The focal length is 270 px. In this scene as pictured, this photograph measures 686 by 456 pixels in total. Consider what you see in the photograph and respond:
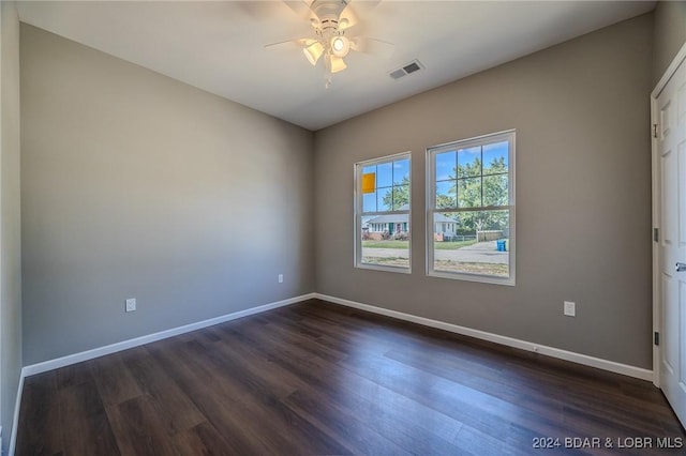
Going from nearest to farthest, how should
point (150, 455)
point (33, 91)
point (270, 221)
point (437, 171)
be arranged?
point (150, 455) < point (33, 91) < point (437, 171) < point (270, 221)

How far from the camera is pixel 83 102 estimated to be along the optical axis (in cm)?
243

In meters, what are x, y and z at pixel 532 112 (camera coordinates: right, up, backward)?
(1.76, 1.07, -2.55)

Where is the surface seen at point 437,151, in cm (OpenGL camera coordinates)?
(112, 91, -324)

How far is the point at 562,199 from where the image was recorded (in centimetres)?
241

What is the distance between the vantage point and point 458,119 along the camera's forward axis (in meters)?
2.99

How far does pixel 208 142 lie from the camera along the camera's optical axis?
3.26 m

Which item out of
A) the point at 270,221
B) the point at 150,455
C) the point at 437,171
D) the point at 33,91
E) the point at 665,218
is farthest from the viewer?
the point at 270,221

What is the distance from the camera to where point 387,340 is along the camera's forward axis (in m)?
2.82

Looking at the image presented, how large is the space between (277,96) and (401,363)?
3.24 meters

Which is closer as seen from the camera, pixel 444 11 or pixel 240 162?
pixel 444 11

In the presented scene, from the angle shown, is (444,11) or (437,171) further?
(437,171)

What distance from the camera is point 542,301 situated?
8.19ft

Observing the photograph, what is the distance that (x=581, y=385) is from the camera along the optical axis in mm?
2004

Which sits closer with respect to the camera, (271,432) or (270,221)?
(271,432)

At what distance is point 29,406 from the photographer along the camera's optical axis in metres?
1.81

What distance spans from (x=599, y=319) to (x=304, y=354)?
8.23 ft

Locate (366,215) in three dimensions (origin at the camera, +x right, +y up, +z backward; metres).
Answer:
(0.34, 0.18, -4.02)

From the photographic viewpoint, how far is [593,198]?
227 cm

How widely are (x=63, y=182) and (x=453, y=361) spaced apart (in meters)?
3.67

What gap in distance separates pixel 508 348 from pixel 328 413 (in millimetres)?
1879

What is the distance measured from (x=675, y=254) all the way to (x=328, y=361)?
8.22 feet

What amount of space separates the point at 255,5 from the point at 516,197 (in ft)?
9.03
